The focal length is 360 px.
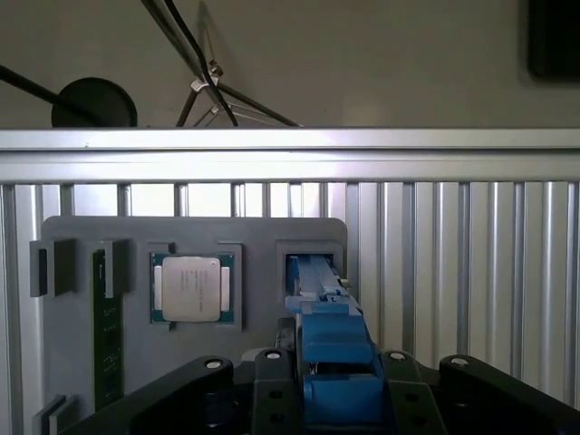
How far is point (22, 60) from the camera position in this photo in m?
1.03

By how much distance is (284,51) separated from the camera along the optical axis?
105.3 centimetres

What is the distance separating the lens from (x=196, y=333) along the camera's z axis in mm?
241

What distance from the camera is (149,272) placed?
0.23 m

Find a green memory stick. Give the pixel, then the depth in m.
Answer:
(108,335), 0.230 m

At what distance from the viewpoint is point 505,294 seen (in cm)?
25.7

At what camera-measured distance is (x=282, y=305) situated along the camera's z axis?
0.791 ft

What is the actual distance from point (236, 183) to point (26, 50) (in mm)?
1160

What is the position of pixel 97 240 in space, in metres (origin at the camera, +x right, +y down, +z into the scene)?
(-0.129, 0.012, 0.239)

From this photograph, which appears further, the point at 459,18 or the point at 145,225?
the point at 459,18

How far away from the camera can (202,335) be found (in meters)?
0.24

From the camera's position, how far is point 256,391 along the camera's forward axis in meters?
0.09

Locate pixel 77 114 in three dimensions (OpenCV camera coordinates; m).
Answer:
(-0.543, -0.276, 0.909)

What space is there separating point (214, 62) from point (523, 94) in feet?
3.04

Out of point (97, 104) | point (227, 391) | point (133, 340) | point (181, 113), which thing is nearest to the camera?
point (227, 391)

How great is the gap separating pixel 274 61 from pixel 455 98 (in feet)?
1.80

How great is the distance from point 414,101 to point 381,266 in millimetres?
945

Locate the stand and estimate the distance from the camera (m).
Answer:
[253,236], 0.245 m

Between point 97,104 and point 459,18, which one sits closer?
point 97,104
